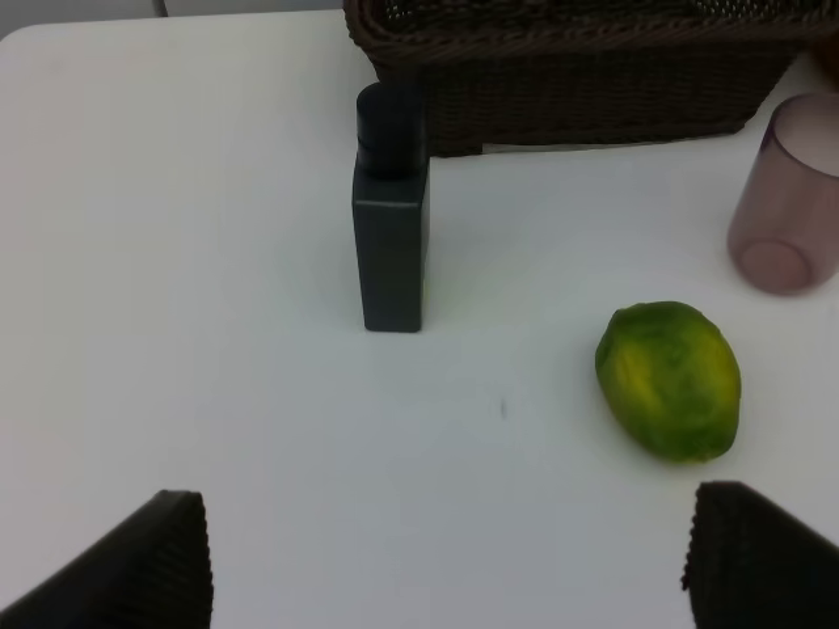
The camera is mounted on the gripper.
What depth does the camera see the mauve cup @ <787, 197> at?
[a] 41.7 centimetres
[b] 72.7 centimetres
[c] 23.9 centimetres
a
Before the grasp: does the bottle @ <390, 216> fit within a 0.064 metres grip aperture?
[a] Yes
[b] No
a
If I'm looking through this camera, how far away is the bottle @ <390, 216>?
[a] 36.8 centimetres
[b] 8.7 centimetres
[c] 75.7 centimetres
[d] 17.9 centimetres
a
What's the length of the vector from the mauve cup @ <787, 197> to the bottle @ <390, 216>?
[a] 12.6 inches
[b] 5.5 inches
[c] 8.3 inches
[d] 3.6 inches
c
